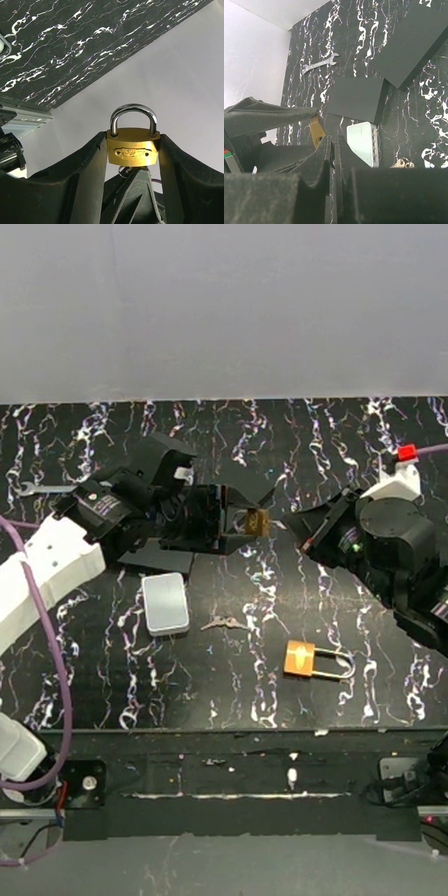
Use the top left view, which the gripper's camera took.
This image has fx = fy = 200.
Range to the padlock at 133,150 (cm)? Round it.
14 centimetres
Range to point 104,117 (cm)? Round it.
73 centimetres
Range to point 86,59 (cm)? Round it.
55 centimetres
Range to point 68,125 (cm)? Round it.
75 centimetres
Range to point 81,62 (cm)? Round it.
55 centimetres
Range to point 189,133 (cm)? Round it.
66 centimetres
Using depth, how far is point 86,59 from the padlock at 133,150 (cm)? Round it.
45 centimetres
